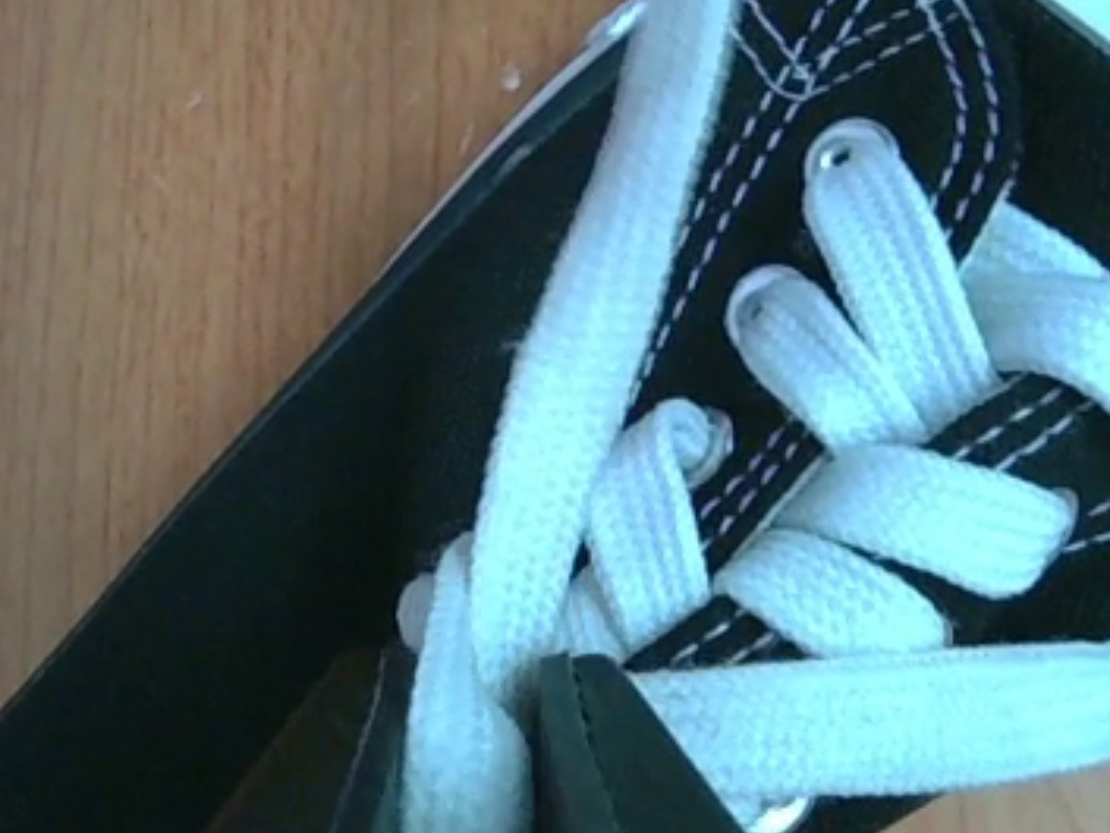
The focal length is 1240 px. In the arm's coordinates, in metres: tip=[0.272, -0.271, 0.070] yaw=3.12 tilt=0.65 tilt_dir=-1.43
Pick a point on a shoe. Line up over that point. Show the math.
Shoe: pixel (979, 265)
Spot straight below the gripper: (478, 729)
Gap right in the image: about 0.045 m
Gap up in the image: about 0.040 m
Image right, in the arm's axes = (cos(yaw), sin(yaw)) = (cos(3.12), sin(3.12)) = (-1.000, 0.022)
Image up, in the arm's axes = (-sin(yaw), cos(yaw)) = (-0.022, -1.000)
Move = gap right * image right + gap up * image up = 0.045 * (-1.000, 0.022) + 0.040 * (-0.022, -1.000) = (-0.046, -0.039) m
Target = tip + move = (0.272, -0.271) + (-0.046, -0.039) = (0.226, -0.310) m
Distance to move = sqrt((-0.046)^2 + (-0.039)^2) = 0.060 m
Lined up to begin with (within 0.02 m)? 0.060 >= 0.02, so no
